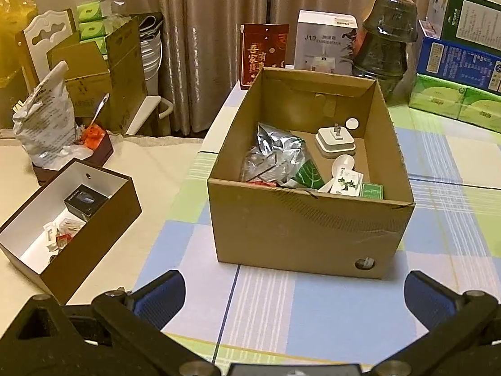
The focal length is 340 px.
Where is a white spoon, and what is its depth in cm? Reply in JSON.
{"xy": [343, 160], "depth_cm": 55.8}
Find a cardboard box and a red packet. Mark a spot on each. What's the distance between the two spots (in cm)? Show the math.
Cardboard box: at (308, 231), depth ≈ 35.7 cm
Red packet: at (263, 46), depth ≈ 70.4 cm
Offset in the image plane ≈ 37.8 cm
Depth offset = 70.4 − 35.7 = 34.7 cm
Straight-line distance = √(offset in the image plane² + depth offset²) = √(37.8² + 34.7²) = 51.3 cm
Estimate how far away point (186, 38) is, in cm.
160.7
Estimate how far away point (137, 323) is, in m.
0.074
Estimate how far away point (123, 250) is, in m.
0.723
